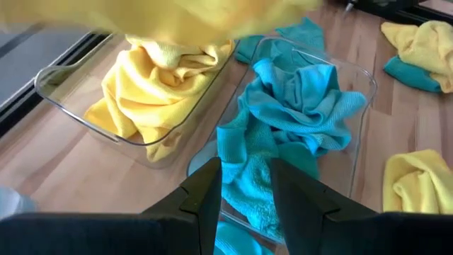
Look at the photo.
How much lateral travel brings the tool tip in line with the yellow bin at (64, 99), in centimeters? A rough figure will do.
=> 27 centimeters left, roughly.
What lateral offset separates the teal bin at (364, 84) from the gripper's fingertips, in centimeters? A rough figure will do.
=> 25 centimeters right, approximately.
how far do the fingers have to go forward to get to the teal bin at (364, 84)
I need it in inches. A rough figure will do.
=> About 14 inches.
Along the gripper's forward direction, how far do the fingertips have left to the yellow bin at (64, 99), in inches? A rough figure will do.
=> Looks like 10 inches.
